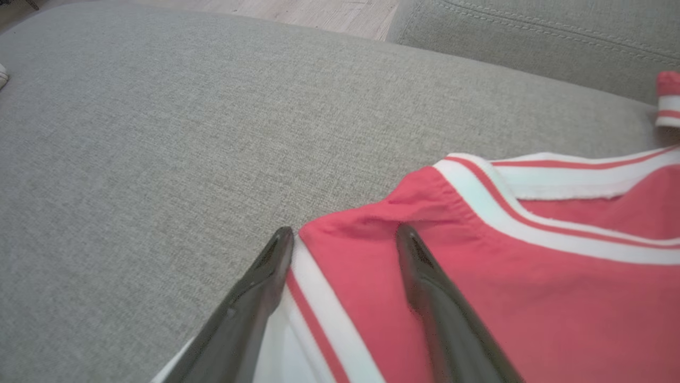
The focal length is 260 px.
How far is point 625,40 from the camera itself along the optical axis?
21.7cm

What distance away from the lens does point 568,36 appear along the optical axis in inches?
9.26

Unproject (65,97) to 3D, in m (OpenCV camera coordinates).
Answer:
(-0.188, -0.079, 0.169)

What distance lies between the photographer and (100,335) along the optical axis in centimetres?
8.9

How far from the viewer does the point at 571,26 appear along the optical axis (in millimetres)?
230

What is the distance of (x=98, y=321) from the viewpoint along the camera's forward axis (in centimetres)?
9.2

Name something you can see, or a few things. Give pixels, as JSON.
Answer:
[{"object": "red jersey", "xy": [477, 275]}]

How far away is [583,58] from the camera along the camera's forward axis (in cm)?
24.0

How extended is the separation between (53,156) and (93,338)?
118 mm

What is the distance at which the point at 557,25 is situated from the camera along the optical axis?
0.766 ft

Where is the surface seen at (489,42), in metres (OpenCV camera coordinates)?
(0.155, -0.178, 0.267)

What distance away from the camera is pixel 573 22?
227 mm
